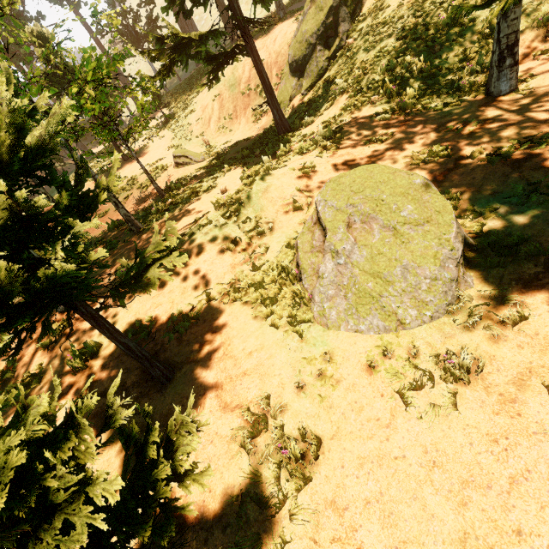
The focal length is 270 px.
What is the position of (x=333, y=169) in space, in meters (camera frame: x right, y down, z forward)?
(1.63, -2.92, 7.63)

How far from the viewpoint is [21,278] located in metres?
2.37

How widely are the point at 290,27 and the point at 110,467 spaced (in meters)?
22.2

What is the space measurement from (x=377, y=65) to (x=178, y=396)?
13.2 m

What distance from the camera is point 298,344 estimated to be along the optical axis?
4230 millimetres

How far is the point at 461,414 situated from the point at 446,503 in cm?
81

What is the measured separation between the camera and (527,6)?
891cm

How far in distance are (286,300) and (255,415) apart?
200 cm

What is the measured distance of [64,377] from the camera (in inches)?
233

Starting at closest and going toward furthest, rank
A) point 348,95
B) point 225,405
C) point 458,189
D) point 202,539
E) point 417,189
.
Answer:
point 202,539
point 225,405
point 417,189
point 458,189
point 348,95

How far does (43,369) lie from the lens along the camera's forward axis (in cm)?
635

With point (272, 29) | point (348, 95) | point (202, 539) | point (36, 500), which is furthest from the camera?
point (272, 29)

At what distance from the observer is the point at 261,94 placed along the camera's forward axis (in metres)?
17.8

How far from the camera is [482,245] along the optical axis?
14.2 feet

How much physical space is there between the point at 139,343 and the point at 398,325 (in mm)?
5074

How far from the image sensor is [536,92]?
23.3 ft

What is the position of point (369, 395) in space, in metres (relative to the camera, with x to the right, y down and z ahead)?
(1.13, 1.45, 3.28)

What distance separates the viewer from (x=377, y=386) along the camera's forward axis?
131 inches

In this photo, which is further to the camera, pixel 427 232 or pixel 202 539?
pixel 427 232

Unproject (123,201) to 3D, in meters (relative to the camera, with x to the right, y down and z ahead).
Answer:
(-8.77, -4.28, 16.00)

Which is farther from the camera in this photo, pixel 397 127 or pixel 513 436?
pixel 397 127

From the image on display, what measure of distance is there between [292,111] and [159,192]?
342 inches

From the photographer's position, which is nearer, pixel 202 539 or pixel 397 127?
pixel 202 539
